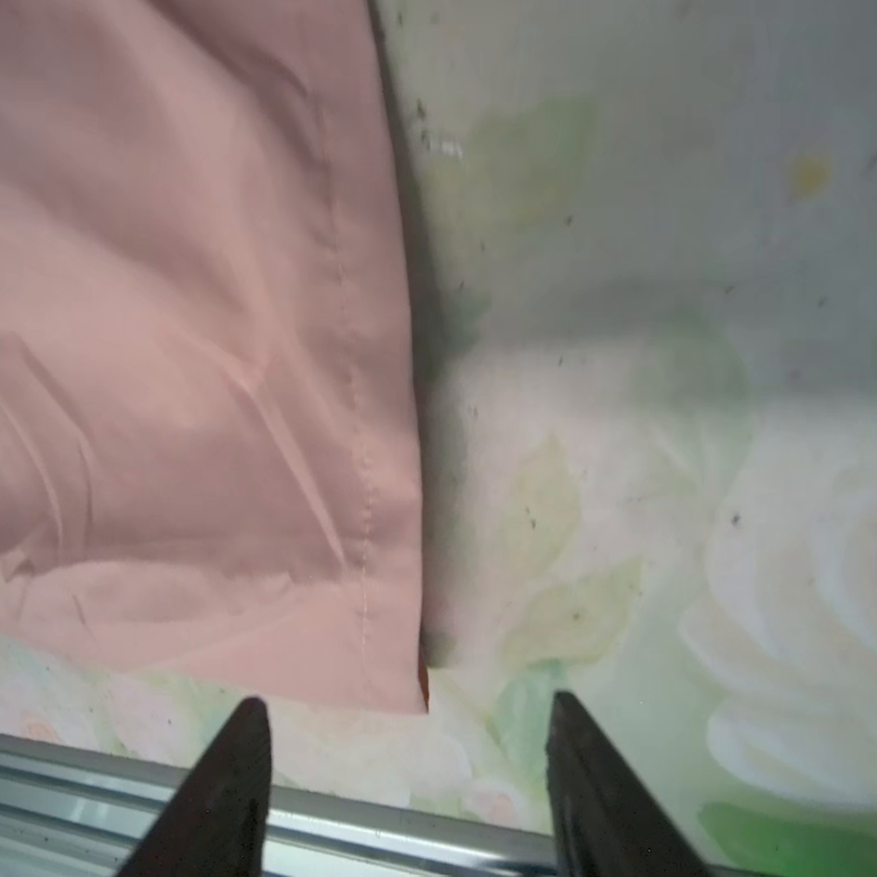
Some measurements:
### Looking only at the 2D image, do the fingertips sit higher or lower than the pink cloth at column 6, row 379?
In the 2D image, the fingertips appear lower than the pink cloth at column 6, row 379.

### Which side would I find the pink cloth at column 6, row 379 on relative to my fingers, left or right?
Left, no doubt.

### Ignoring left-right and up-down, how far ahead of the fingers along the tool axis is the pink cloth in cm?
13.0 cm ahead.

